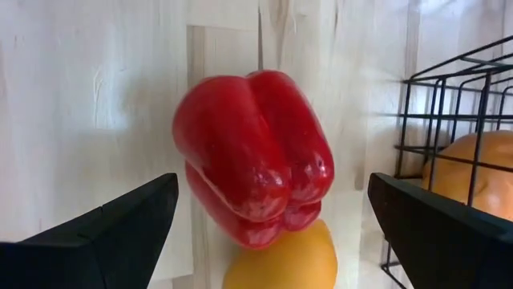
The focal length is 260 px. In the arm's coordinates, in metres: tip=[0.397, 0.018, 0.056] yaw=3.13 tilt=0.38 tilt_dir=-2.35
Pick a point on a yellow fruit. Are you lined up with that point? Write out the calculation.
Yellow fruit: pixel (280, 261)
Spot straight below the gripper: (280, 187)
Error right in the image: about 0.007 m
Error up in the image: about -0.043 m
Image right, in the arm's axes = (cos(yaw), sin(yaw)) = (cos(3.13), sin(3.13)) = (-1.000, 0.012)
Image up, in the arm's axes = (-sin(yaw), cos(yaw)) = (-0.012, -1.000)
Move = error right * image right + error up * image up = 0.007 * (-1.000, 0.012) + (-0.043) * (-0.012, -1.000) = (-0.006, 0.043) m
New position = tip + move = (0.397, 0.018) + (-0.006, 0.043) = (0.391, 0.061) m
Length of the move = sqrt((-0.006)^2 + 0.043^2) = 0.043 m
Lined up (within 0.02 m)? 0.043 >= 0.02, so no
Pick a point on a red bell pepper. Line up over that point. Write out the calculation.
Red bell pepper: pixel (255, 156)
Spot straight below the gripper: (280, 187)
Error right in the image: about -0.014 m
Error up in the image: about 0.015 m
Image right, in the arm's axes = (cos(yaw), sin(yaw)) = (cos(3.13), sin(3.13)) = (-1.000, 0.012)
Image up, in the arm's axes = (-sin(yaw), cos(yaw)) = (-0.012, -1.000)
Move = error right * image right + error up * image up = -0.014 * (-1.000, 0.012) + 0.015 * (-0.012, -1.000) = (0.014, -0.015) m
New position = tip + move = (0.397, 0.018) + (0.014, -0.015) = (0.411, 0.003) m
Length of the move = sqrt(0.014^2 + (-0.015)^2) = 0.021 m
Lined up already (within 0.02 m)? 0.021 >= 0.02, so no
